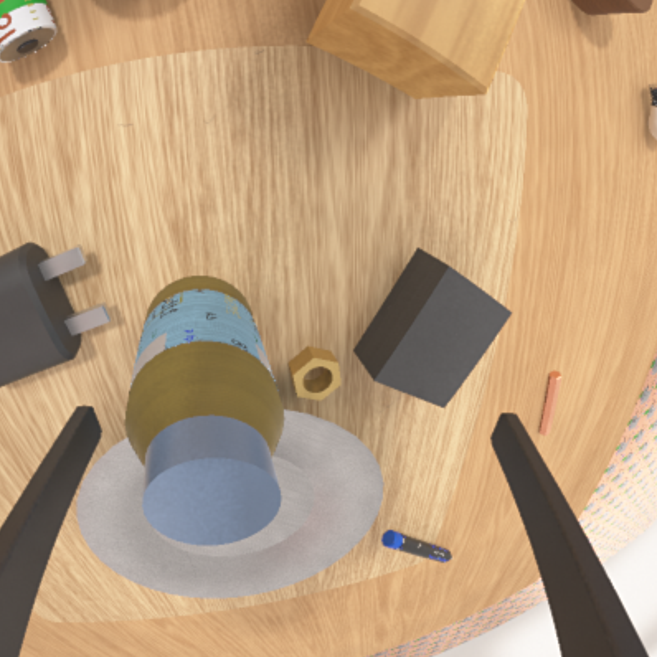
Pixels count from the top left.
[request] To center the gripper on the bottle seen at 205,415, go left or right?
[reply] That's left.
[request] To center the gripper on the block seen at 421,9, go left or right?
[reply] That's right.
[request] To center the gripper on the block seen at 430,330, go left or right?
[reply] That's right.
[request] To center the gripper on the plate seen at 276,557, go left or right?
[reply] That's left.
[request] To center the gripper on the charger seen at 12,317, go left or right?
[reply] That's left.
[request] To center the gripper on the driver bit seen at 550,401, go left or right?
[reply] That's right.
